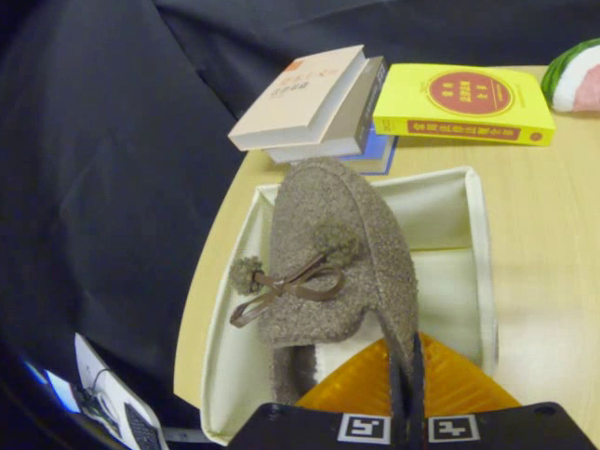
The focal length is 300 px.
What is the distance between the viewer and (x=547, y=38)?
0.38 m

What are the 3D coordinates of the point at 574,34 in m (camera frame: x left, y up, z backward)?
(-0.575, 0.531, -0.329)

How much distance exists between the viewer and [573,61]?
242mm

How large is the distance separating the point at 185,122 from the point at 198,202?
285mm

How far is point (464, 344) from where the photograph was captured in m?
0.24

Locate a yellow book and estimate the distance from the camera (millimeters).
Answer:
[470, 103], 349 millimeters

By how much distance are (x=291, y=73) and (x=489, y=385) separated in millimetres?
631

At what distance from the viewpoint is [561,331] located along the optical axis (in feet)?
0.63

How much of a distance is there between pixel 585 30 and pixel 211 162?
115.0 centimetres

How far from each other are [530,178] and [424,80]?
25.7 cm

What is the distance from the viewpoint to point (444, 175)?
0.602 feet

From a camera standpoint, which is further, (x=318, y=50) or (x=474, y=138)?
(x=318, y=50)

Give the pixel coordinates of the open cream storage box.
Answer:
(479, 254)

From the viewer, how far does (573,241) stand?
230mm

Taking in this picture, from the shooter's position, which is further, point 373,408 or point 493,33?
point 493,33

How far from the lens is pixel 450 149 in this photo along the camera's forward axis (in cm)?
39.0

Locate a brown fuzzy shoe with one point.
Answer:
(335,254)

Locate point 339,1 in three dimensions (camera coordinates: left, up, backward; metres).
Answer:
(-0.021, 0.599, -0.522)

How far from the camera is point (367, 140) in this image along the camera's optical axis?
435 millimetres
